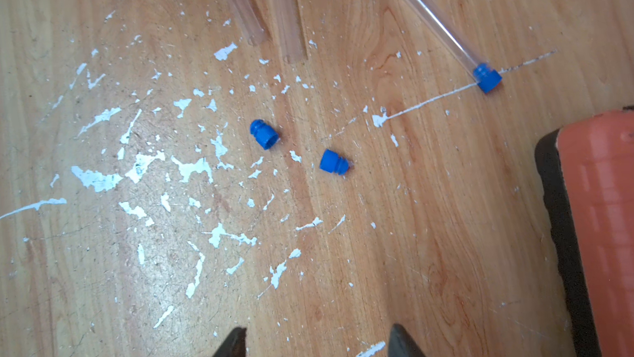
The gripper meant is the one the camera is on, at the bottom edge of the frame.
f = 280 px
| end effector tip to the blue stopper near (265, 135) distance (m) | 0.152 |
